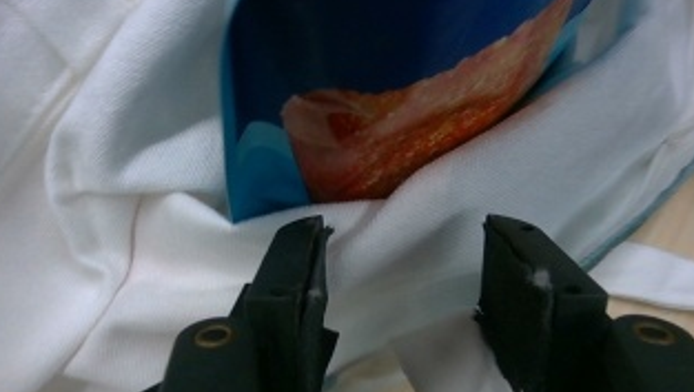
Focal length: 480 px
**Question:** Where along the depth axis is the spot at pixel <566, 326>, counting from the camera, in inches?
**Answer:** I'd say 3in.

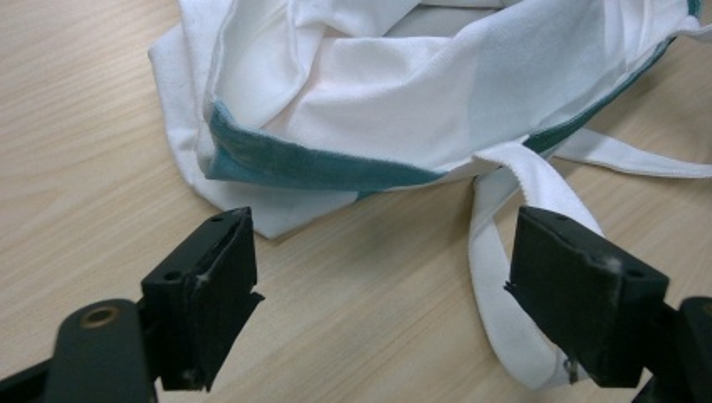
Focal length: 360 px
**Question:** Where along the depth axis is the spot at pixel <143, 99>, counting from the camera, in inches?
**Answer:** I'd say 9in.

